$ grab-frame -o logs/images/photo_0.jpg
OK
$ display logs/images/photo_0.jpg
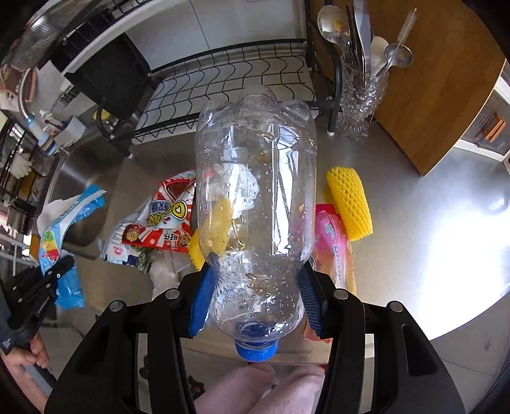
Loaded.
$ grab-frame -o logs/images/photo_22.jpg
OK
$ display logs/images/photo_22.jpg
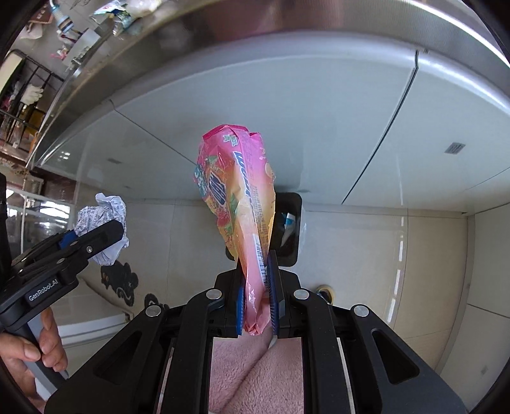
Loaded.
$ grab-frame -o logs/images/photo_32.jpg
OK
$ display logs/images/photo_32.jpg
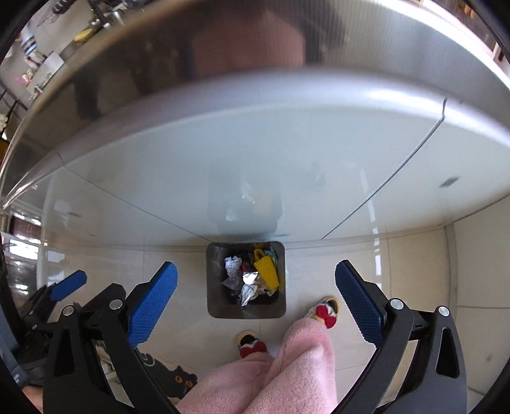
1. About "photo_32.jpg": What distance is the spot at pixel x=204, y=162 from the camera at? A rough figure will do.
17 cm
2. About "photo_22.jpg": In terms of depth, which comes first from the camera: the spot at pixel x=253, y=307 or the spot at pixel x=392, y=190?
the spot at pixel x=253, y=307
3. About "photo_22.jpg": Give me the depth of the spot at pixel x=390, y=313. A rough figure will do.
63 cm
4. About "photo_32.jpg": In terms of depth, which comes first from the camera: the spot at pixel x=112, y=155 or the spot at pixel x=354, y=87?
the spot at pixel x=354, y=87
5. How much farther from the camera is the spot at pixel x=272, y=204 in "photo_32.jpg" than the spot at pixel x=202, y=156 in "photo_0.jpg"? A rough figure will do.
18 cm
